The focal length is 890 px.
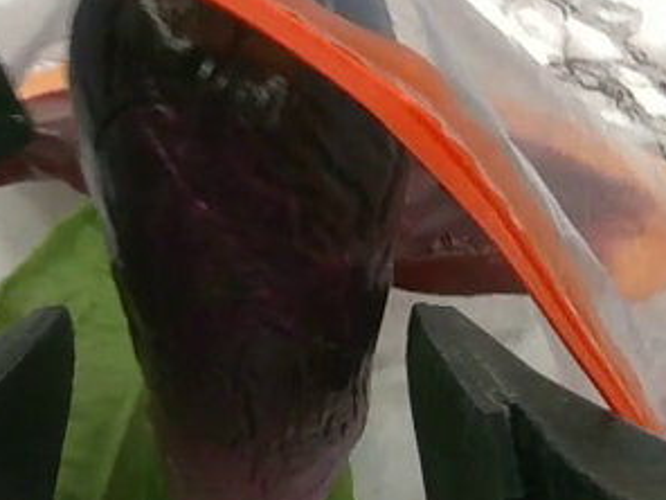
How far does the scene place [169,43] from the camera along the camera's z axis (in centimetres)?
10.6

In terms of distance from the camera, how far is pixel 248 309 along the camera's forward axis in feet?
0.440

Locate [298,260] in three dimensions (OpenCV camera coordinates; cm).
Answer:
(-0.5, 0.1, 13.0)

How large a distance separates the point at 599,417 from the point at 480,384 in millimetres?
17

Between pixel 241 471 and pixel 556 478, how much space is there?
0.288ft

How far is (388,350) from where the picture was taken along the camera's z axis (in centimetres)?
32.9

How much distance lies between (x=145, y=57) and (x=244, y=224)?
0.028m

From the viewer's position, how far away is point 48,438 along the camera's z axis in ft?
0.444

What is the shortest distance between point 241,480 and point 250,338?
0.038 meters

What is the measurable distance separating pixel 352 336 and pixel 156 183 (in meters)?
0.046

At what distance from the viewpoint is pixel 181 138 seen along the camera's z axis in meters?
0.114

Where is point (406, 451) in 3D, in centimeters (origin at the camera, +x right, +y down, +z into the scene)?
(2.6, 7.2, 32.2)

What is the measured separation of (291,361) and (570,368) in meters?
0.201

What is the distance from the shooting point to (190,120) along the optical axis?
0.368 feet

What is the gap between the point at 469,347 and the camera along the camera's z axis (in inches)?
4.80

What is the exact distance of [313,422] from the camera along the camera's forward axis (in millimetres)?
157

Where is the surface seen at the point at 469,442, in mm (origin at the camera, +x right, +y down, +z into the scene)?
(17, 24, 113)

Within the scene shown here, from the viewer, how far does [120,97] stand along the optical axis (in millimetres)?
112
